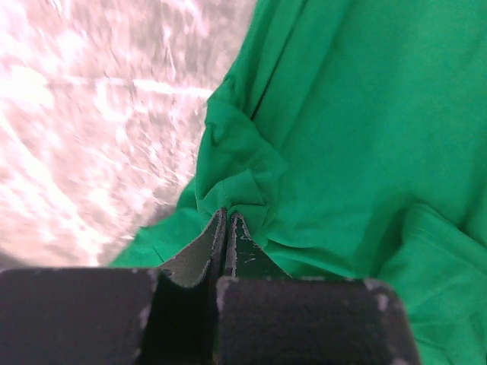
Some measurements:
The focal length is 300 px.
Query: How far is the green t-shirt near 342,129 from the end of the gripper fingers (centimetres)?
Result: around 11 centimetres
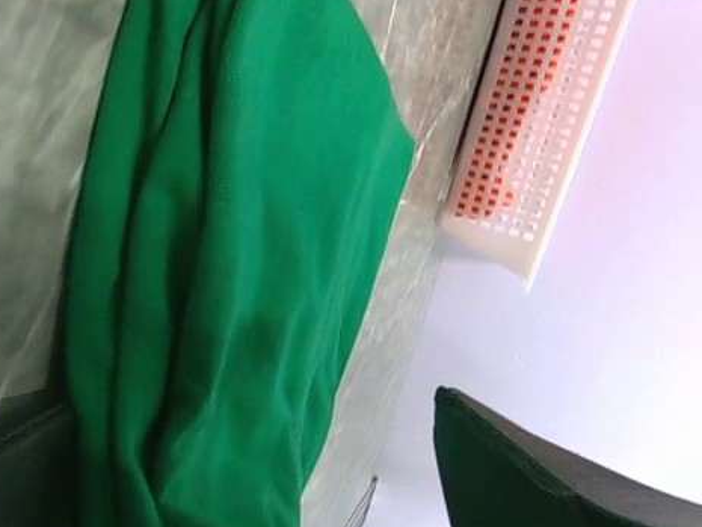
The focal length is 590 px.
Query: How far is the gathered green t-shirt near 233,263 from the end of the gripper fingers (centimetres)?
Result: around 3 centimetres
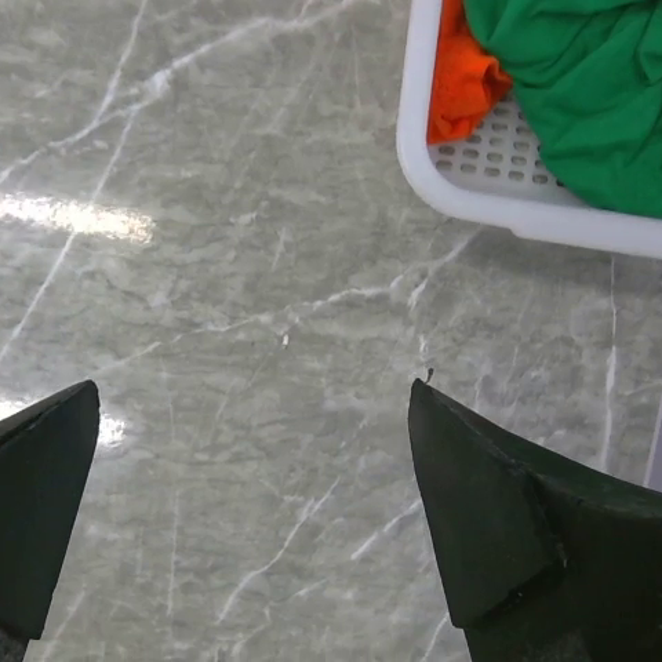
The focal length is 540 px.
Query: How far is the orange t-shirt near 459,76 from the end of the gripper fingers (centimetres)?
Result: around 24 centimetres
